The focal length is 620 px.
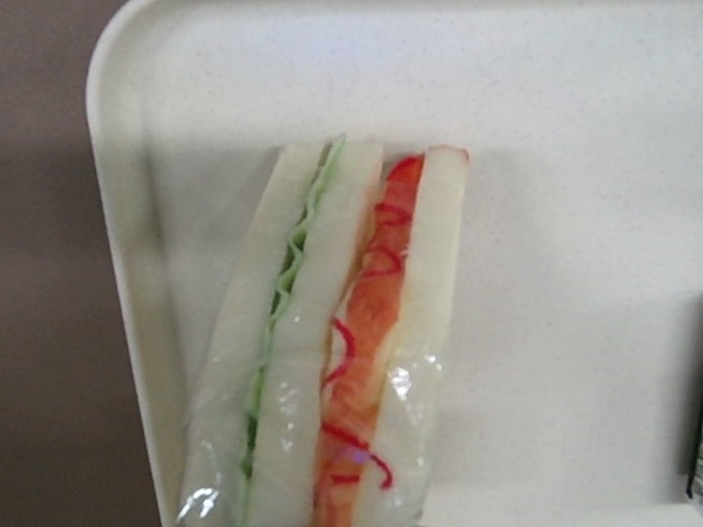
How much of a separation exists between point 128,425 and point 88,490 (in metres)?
0.03

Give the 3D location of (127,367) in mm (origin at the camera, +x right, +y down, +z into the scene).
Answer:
(-73, 34, 205)

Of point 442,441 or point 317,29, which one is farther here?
point 442,441

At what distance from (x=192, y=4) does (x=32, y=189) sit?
7.3 centimetres

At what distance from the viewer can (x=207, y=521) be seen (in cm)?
11.1

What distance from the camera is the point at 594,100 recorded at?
175 mm

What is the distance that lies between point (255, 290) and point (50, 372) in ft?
0.36

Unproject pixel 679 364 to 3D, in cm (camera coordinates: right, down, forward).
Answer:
(10.7, 3.3, 19.5)

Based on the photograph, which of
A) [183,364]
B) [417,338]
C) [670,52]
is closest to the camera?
[417,338]

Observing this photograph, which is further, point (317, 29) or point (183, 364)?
point (183, 364)

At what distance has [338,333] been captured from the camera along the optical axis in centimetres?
12.3

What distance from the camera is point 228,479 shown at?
0.11 m

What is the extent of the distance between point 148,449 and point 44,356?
0.05 meters

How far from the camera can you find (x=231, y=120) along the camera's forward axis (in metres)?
0.18

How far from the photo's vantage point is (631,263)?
7.35 inches

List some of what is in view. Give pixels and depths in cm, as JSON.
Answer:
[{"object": "wrapped sandwich", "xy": [322, 417], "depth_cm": 11.4}]

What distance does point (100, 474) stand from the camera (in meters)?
0.22

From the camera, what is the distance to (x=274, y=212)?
151mm
